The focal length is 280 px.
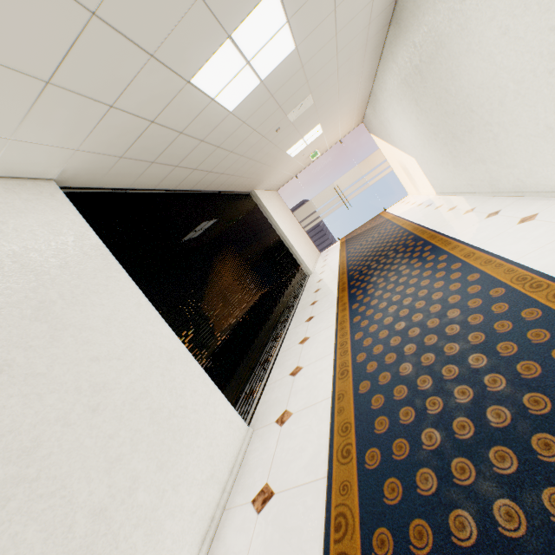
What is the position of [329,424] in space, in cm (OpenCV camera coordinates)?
(41, 116, 219)

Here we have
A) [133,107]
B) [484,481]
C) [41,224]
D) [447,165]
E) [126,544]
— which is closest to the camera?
[484,481]

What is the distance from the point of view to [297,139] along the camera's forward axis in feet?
20.8

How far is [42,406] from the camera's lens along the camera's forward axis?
1.57 m

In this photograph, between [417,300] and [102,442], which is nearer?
[102,442]

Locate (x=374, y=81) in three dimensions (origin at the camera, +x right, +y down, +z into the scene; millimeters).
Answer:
(2146, -4341, 6160)

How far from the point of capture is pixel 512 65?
2557mm

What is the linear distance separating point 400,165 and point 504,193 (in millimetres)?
5048

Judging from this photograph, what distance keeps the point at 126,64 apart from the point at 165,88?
18.2 inches

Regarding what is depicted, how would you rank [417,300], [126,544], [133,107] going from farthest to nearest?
[417,300] > [133,107] > [126,544]

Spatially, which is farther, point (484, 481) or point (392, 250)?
point (392, 250)

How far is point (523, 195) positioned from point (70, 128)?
5009 millimetres

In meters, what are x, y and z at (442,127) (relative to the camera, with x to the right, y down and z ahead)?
(2.69, -2.45, 4.52)

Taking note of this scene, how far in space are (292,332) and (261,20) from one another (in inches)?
155

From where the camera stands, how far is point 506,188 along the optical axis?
390 cm

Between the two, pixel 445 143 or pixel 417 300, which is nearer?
pixel 417 300

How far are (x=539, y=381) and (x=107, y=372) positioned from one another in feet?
8.61

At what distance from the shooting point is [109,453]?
1710mm

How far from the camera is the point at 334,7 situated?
2863 millimetres

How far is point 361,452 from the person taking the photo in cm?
176

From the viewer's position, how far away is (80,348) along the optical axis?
190 centimetres

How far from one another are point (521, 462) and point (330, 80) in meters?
5.20

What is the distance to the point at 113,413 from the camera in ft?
6.07
